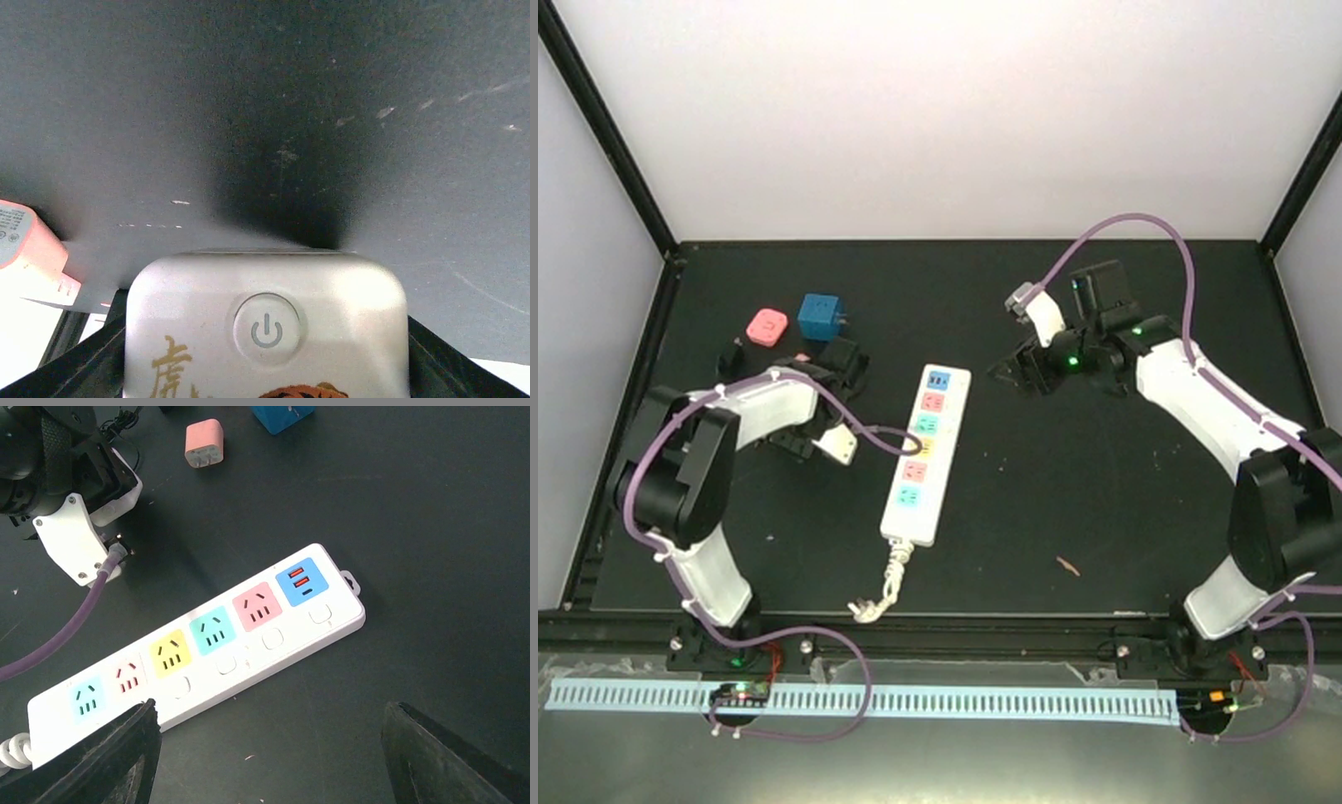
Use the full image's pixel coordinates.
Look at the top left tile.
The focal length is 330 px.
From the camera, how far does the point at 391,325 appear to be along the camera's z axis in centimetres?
7.0

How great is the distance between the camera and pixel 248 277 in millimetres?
72

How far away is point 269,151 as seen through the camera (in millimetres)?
73

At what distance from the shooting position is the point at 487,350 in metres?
0.254

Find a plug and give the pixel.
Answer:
[35, 264]

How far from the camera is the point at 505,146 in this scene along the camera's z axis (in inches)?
2.38

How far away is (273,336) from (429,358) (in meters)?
0.031

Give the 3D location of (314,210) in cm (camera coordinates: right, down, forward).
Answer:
(1.4, 0.3, 9.4)

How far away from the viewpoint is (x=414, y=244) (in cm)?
10.3

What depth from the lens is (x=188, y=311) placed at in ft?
0.231

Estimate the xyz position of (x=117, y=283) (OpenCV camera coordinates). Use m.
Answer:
(-0.110, 0.060, 0.239)

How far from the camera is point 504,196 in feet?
0.243

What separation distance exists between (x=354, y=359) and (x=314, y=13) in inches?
2.52

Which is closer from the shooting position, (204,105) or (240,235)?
(204,105)

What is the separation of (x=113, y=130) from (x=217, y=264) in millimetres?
39

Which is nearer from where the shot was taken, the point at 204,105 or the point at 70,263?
the point at 204,105

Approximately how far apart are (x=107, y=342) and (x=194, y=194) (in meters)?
0.045
